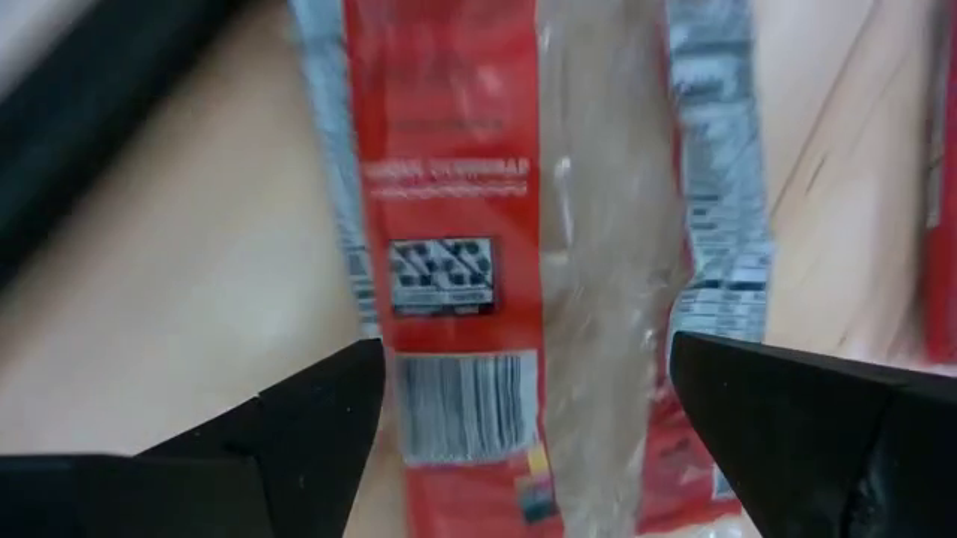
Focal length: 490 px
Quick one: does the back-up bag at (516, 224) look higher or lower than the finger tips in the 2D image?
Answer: higher
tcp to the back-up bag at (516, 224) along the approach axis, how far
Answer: approximately 32 millimetres
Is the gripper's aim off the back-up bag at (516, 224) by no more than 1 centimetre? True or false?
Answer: false
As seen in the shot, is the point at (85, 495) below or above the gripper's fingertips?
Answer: below
